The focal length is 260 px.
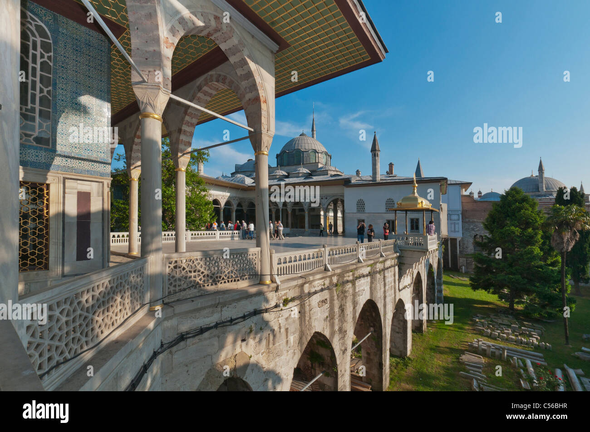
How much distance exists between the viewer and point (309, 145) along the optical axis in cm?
3912

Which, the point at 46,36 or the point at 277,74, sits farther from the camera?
the point at 277,74

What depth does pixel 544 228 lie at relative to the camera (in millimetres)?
16031

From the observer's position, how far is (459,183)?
1168 inches

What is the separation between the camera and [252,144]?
5680mm

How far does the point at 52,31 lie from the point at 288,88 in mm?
5334

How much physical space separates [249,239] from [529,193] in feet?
170

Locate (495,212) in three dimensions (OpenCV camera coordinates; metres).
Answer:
(14.58, -0.26, 19.00)

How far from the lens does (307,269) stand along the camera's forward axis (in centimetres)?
636

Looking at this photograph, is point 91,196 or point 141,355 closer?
point 141,355

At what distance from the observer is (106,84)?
512 cm

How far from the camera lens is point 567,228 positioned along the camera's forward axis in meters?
14.5

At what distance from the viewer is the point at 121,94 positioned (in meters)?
7.99

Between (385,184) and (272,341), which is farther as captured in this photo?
(385,184)

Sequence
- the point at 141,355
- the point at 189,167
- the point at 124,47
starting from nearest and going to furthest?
the point at 141,355 → the point at 124,47 → the point at 189,167

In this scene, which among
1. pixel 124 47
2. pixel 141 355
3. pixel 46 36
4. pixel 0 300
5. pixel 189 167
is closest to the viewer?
pixel 0 300

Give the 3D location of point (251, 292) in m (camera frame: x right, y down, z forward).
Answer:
(-0.78, 1.35, 4.62)

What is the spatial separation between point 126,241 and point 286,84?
9573mm

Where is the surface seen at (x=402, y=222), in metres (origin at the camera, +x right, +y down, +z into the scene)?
(8.65, 0.51, 20.94)

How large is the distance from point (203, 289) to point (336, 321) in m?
4.28

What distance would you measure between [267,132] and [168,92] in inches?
85.8

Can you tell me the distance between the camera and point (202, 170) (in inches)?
910
